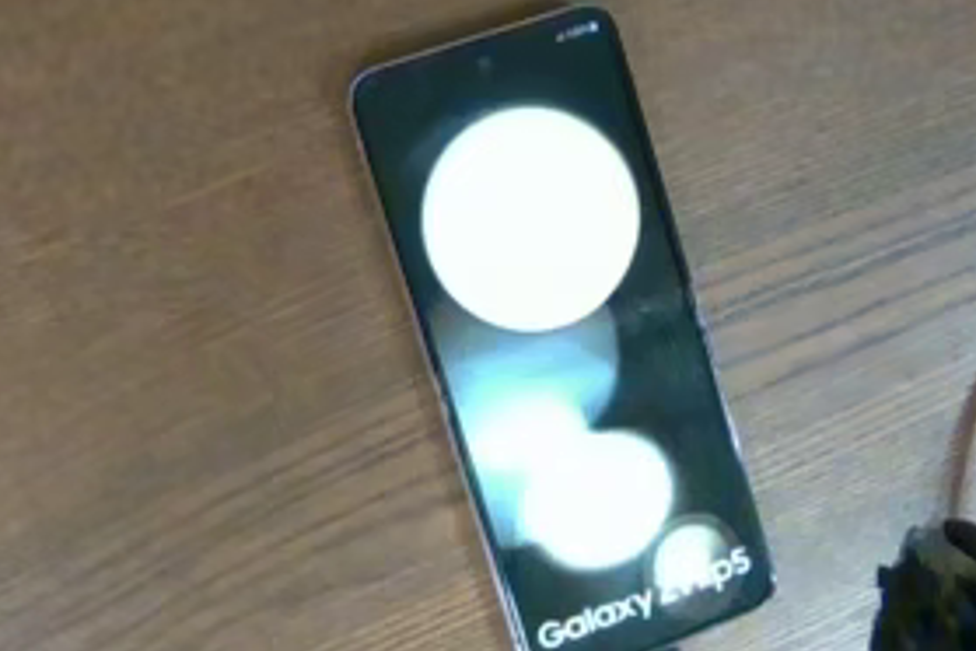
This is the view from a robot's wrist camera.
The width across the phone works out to 0.07 m.
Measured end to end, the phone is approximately 0.16 m.
